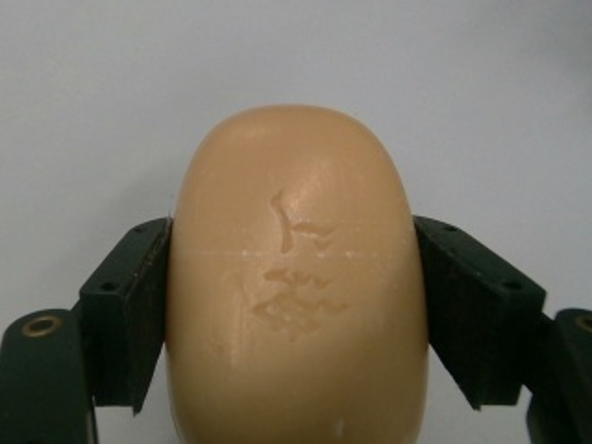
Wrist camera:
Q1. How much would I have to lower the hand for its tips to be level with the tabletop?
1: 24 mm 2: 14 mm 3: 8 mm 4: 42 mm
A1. 4

